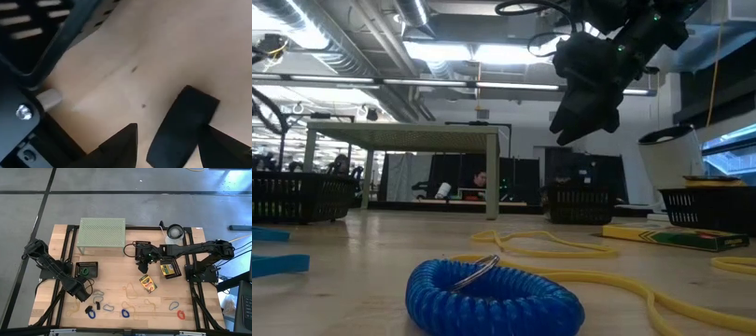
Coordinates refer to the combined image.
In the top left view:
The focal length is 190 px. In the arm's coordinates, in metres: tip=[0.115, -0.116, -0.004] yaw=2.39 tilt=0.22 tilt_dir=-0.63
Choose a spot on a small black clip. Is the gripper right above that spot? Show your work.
Small black clip: pixel (180, 132)
Going straight down, the gripper lands at: (169, 125)
Error right in the picture: about 0.008 m
Error up in the picture: about -0.004 m
Picture right, in the arm's axes = (cos(yaw), sin(yaw)) = (cos(2.39), sin(2.39)) = (-0.731, 0.683)
Picture up, in the arm's axes = (-sin(yaw), cos(yaw)) = (-0.683, -0.731)
Move = error right * picture right + error up * picture up = 0.008 * (-0.731, 0.683) + (-0.004) * (-0.683, -0.731) = (-0.003, 0.008) m
Target = tip + move = (0.115, -0.116) + (-0.003, 0.008) = (0.112, -0.108) m
Distance to move = sqrt((-0.003)^2 + 0.008^2) = 0.009 m
Lined up (within 0.02 m)? 0.009 < 0.02, so yes
